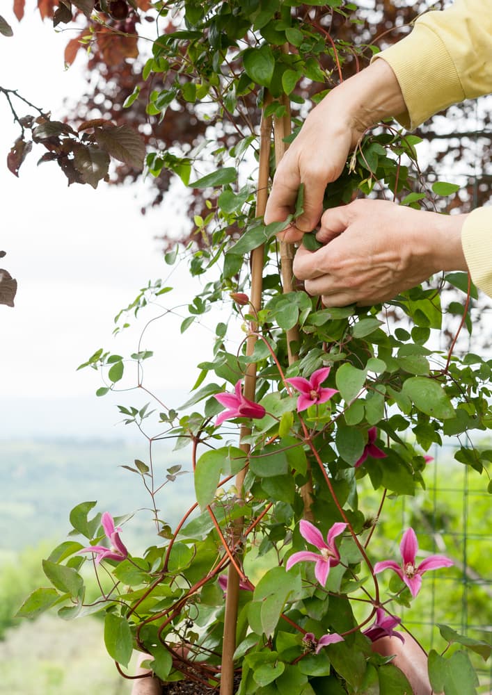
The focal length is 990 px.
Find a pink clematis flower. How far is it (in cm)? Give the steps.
Location: (410, 563)
Opposite edges: (376, 563), (454, 563)
Span in the image = 454 - 376 = 78 px
Physical span: about 7.2 cm
Depth = focal length * physical span / span in the image = 990 * 7.2 / 78 = 91.4 cm
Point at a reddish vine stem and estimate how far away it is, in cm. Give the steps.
Location: (342, 511)
Opposite edges: (300, 420), (378, 602)
Span in the image = sqrt((378 - 300)^2 + (602 - 420)^2) = 198 px
Physical span: about 18.2 cm
Depth = focal length * physical span / span in the image = 990 * 18.2 / 198 = 91.0 cm
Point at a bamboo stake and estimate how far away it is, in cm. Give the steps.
Location: (287, 285)
Opposite edges: (284, 94), (308, 518)
Span in the image = sqrt((308 - 284)^2 + (518 - 94)^2) = 425 px
Physical span: about 44.4 cm
Depth = focal length * physical span / span in the image = 990 * 44.4 / 425 = 103.4 cm
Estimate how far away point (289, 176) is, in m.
0.986
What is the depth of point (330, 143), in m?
0.961
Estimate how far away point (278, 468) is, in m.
0.910
